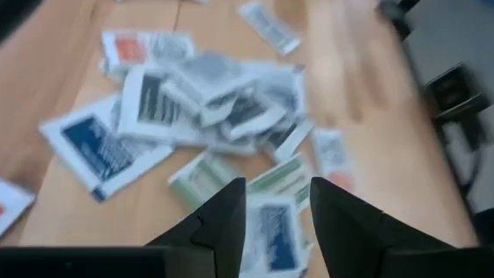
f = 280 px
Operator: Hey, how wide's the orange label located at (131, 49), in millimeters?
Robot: roughly 17 mm
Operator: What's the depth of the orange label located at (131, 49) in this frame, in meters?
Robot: It's 0.188 m away.
